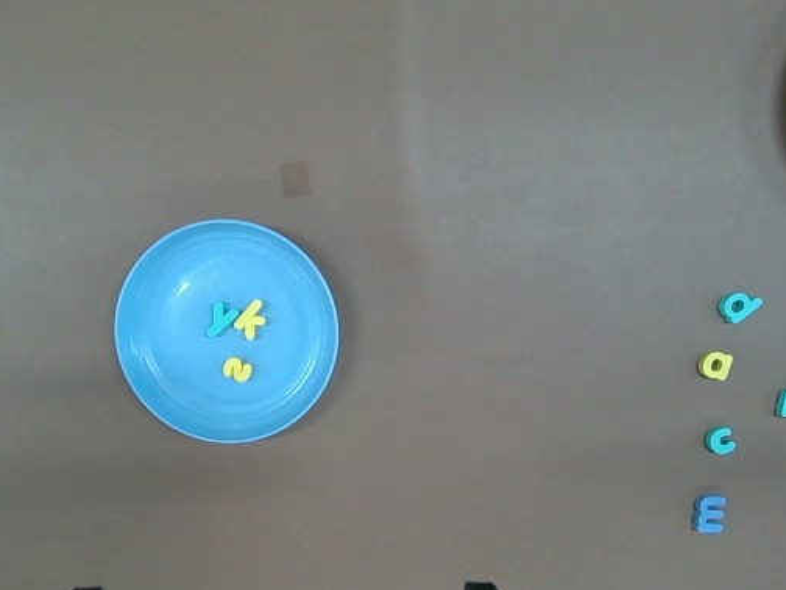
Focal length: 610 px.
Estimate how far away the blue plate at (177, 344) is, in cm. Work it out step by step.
True span ≈ 19.7 cm
Edge pixels: (226, 220), (226, 442)
Apparent span = 442 - 220 = 222 px
Distance from the camera = focal length · true span / apparent span = 610 · 19.7 / 222 = 54.1 cm
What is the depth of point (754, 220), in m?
0.53
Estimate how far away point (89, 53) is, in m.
0.52
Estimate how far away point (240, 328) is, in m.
0.54
